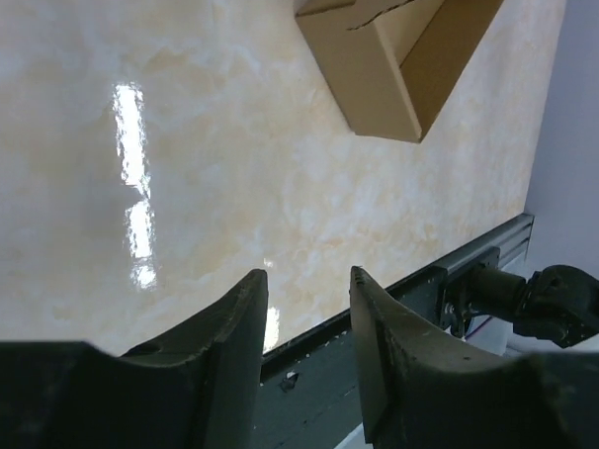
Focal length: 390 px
pixel column 494, row 159 vs pixel column 90, row 100 nearer camera = pixel column 90, row 100
viewer distance to pixel column 124, row 173 = 16.8 cm
Euclidean distance pixel column 575, row 200 to pixel column 539, row 177 = 7.2 cm
